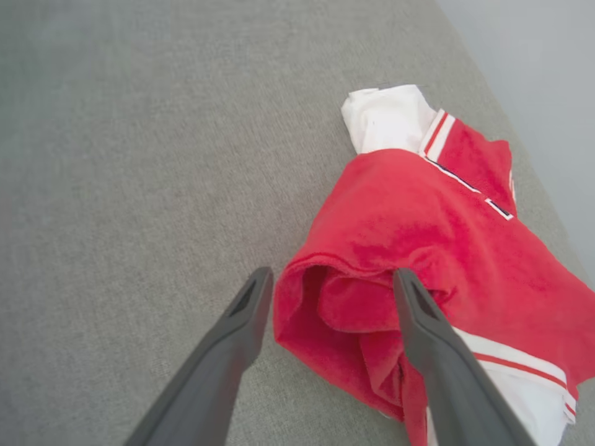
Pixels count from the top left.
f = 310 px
- How far is the garment at (429,235) from where the picture was taken?
- 14.3 cm
- Work out whether the surface at (315,149) or the surface at (358,67) is the more distant one.
- The surface at (358,67)
- Does the camera see the surface at (111,152) from a shorter distance than the surface at (62,375)?
- No
- Could you estimate how far the surface at (265,252) is from the camera?
- 19.9 cm
- Measure the surface at (315,149) to the garment at (429,235), straight line.
- 11.6 cm
- What's the as-the-crow-flies distance from the surface at (254,124) to the surface at (111,152)?
- 9.6 cm
- the camera and the surface at (254,124) less than 30 cm apart?
- Yes
